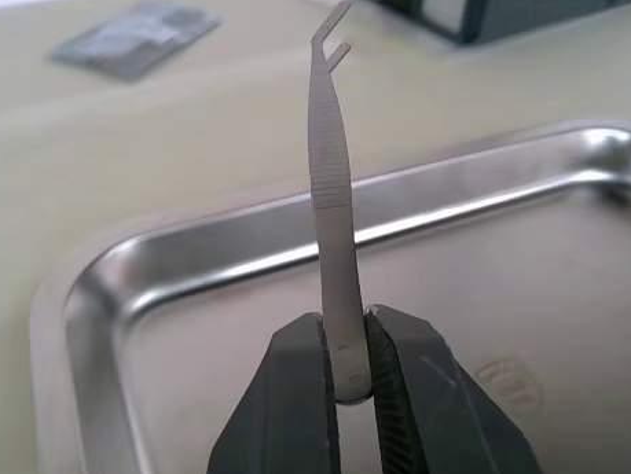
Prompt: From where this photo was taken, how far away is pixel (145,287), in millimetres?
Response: Approximately 218 mm.

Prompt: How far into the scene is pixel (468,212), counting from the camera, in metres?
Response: Close to 0.270 m.

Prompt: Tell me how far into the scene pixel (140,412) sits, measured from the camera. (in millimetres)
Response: I'd estimate 176 mm.

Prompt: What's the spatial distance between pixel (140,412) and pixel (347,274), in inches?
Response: About 4.4 in apart.

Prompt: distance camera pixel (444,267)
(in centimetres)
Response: 25.0 cm from the camera.

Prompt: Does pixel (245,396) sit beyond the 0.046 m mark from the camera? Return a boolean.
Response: true

